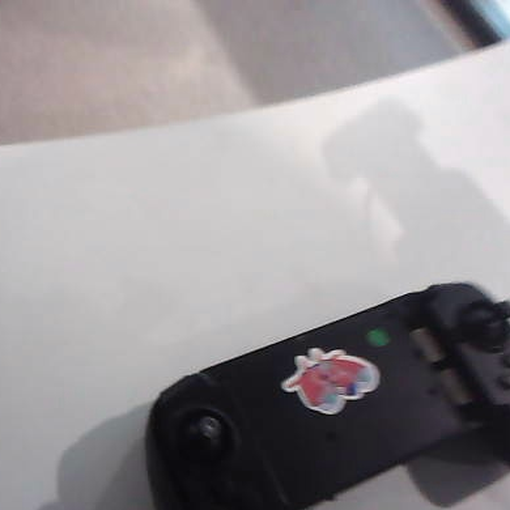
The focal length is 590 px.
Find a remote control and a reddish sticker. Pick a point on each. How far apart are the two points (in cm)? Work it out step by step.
Remote control: pixel (263, 434), depth ~ 28.4 cm
Reddish sticker: pixel (332, 378), depth ~ 30.5 cm
Difference in the image plane ~ 4.6 cm
Depth difference = 30.5 - 28.4 = 2.1 cm
Straight-line distance = sqrt(difference in the image plane**2 + depth difference**2) = sqrt(4.6**2 + 2.1**2) = 5.1 cm
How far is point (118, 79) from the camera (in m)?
1.371
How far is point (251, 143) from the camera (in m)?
0.403
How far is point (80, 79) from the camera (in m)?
1.352
